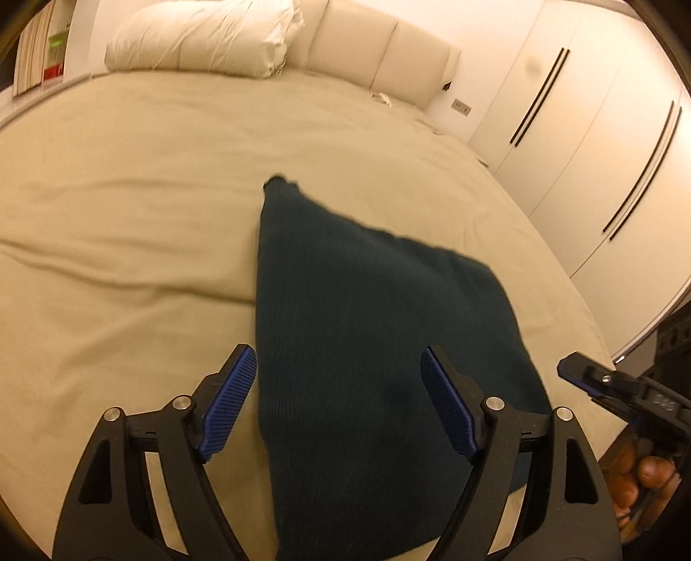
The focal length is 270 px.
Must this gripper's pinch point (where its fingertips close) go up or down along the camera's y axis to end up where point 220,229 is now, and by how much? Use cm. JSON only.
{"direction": "up", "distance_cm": 7.8}

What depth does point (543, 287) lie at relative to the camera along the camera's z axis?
0.409 metres

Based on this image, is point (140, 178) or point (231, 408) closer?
point (231, 408)

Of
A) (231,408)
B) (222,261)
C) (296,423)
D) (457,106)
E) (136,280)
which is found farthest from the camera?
(457,106)

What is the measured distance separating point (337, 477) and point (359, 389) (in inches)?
2.19

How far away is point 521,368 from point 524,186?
1.690 m

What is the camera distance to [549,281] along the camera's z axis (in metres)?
0.451

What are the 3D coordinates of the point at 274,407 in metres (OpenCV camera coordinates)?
(-0.036, 0.074, 0.132)

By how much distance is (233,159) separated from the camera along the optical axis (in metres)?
0.324

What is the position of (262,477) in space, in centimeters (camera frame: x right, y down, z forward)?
(-4.4, 11.6, 11.4)

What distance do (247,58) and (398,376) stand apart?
1.108 meters

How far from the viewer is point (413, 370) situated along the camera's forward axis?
165mm

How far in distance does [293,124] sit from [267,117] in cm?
6.1

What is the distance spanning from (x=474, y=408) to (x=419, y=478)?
0.088m

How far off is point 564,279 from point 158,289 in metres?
0.828

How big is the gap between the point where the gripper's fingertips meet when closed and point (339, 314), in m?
0.045

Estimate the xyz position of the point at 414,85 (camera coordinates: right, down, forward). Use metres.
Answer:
(0.514, -1.288, 1.397)

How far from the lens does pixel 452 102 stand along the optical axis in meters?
1.596

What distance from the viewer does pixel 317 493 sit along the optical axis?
0.102 meters

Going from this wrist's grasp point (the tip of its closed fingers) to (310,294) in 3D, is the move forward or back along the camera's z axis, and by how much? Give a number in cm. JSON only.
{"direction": "forward", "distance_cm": 4.8}

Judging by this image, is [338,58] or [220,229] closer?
[220,229]

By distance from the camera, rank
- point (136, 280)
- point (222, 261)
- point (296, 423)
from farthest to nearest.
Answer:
point (222, 261) → point (136, 280) → point (296, 423)

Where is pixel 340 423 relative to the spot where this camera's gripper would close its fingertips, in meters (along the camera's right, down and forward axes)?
(0.001, 0.047, 0.001)

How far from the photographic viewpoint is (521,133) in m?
1.321

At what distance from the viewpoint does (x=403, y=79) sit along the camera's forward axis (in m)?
1.357

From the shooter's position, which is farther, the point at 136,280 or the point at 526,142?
the point at 526,142

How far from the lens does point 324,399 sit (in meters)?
0.138
